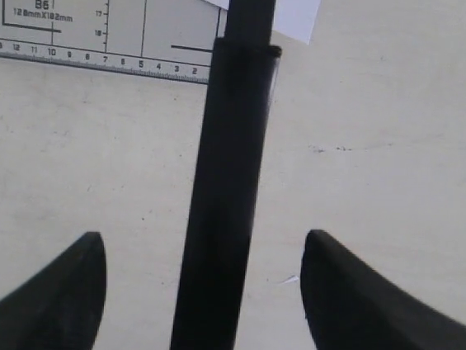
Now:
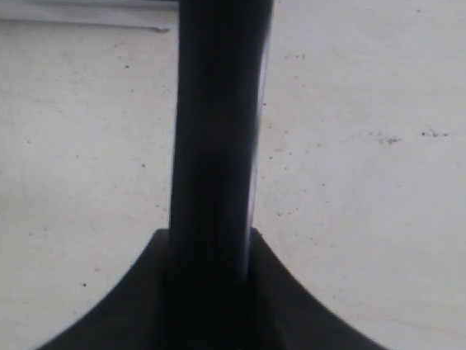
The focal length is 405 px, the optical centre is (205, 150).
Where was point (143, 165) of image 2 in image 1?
[180, 155]
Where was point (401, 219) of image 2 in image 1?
[322, 193]
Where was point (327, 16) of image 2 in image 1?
[289, 81]
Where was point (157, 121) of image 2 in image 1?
[190, 131]
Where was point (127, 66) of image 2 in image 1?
[175, 99]
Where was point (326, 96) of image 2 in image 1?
[286, 124]
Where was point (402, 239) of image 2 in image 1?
[322, 204]
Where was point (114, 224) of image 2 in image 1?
[161, 186]
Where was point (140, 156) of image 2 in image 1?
[179, 150]
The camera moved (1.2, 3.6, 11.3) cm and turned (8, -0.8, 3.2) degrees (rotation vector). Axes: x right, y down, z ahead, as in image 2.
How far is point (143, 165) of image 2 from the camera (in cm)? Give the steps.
Same point in image 1: (180, 155)
Lens distortion: small
Without the rotation = (180, 155) rotated by (-8, 0.8, -3.2) degrees = (187, 213)
Shift in y = 213 - 165 = 48 px
Pixels from centre = 213 - 150 = 63 px
Depth = (focal length · move down - pixels from centre · move ahead) / shift = (405 · 3.6 - 63 · 11.3) / 48 = (1458 - 711.9) / 48 = 746.1 / 48 = 15.5 cm
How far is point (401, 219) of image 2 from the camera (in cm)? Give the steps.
Same point in image 1: (322, 193)
Lens distortion: small
Without the rotation = (322, 193) rotated by (-8, 0.8, -3.2) degrees = (335, 245)
Shift in x = 335 - 401 = -66 px
Pixels from centre = 335 - 205 = 130 px
Depth = (focal length · move right - pixels from centre · move ahead) / shift = (405 · 1.2 - 130 · 11.3) / (-66) = (486 - 1469) / (-66) = -983 / (-66) = 14.9 cm
